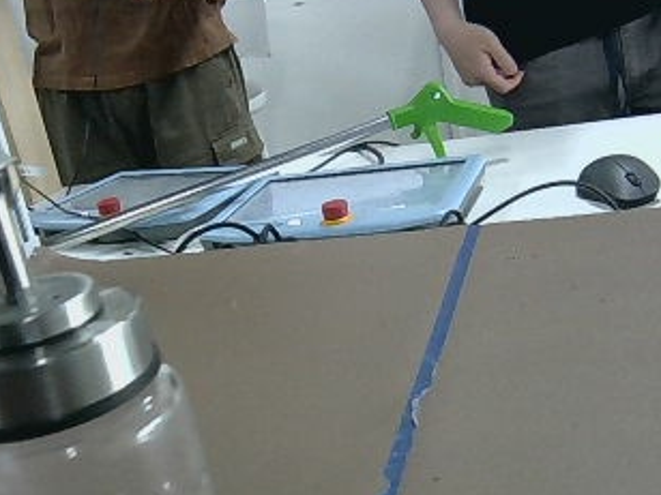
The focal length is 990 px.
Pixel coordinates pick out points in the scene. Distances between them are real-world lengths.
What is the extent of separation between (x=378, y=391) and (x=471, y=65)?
93.3 cm

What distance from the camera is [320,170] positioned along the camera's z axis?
1.27 m

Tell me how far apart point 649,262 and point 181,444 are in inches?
18.24

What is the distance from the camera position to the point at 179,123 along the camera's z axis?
1840mm

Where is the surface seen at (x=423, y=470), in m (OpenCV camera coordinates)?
(0.043, 0.102, 0.447)

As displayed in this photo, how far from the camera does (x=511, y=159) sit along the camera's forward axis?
1.27 m

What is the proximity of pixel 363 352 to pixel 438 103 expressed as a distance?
2.278ft

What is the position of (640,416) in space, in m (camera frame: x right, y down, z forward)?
(0.144, 0.079, 0.459)

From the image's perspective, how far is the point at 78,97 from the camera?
182.8cm

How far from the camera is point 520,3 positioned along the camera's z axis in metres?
1.38

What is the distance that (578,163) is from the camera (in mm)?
1201

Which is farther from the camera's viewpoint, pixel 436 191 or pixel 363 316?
pixel 436 191

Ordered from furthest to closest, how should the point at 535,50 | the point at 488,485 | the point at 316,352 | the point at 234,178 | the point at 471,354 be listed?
the point at 535,50 → the point at 234,178 → the point at 316,352 → the point at 471,354 → the point at 488,485

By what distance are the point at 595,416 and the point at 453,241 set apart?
28.0cm

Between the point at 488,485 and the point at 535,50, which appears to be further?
the point at 535,50

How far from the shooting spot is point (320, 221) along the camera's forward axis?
1.06m

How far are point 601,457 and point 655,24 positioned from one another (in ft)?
3.50

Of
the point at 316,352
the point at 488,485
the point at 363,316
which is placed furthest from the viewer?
the point at 363,316

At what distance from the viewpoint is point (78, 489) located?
0.22 metres

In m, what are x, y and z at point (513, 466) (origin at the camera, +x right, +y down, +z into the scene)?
(0.082, 0.098, 0.439)

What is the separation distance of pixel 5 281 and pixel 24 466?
0.138ft

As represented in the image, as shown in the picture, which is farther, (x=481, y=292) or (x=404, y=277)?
(x=404, y=277)

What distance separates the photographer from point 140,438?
0.733 feet
